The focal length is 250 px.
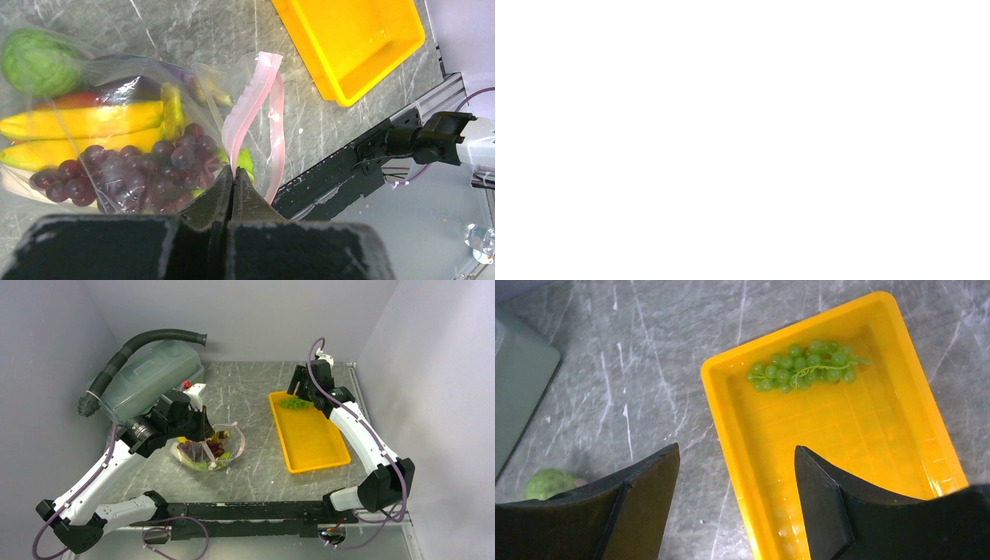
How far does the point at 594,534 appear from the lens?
0.219ft

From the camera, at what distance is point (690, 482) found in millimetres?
403

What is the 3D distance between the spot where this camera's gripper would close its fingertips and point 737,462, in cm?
18.0

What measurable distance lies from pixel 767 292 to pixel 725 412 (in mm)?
197

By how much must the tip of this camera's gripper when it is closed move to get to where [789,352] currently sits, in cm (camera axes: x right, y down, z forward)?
(6.3, -10.7, 18.7)

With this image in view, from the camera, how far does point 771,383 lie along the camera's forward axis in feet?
1.135

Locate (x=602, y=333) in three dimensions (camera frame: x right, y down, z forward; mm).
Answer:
(-266, -157, 460)

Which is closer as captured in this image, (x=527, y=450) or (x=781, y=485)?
(x=781, y=485)

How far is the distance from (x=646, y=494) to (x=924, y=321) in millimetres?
389

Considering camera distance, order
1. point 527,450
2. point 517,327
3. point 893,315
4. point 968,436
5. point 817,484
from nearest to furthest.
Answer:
point 817,484, point 893,315, point 968,436, point 517,327, point 527,450

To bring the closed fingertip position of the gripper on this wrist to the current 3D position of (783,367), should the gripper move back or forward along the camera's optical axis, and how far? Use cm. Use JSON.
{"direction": "forward", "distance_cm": 18.6}

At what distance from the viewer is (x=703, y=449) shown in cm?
40.0

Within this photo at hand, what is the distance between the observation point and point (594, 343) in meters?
0.465

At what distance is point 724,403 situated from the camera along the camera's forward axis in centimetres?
35.0

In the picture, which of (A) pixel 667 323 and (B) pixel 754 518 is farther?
(A) pixel 667 323

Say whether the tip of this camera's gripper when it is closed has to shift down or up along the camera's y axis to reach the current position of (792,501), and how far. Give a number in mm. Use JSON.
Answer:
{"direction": "down", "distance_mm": 99}

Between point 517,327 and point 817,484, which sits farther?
point 517,327

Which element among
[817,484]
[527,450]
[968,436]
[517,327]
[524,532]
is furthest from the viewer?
[527,450]

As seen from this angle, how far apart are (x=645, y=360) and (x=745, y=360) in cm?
19.6

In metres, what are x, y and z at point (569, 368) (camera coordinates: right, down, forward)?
(-0.336, -0.096, 0.476)

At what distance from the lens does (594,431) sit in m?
0.455

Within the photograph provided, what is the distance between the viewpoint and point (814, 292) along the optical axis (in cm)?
36.6

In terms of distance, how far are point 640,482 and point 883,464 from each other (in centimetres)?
32.5

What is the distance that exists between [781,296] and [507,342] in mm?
419

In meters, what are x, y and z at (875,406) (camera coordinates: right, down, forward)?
(0.172, -0.018, 0.338)

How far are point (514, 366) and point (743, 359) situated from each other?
1.254ft

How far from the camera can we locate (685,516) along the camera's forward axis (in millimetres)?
403
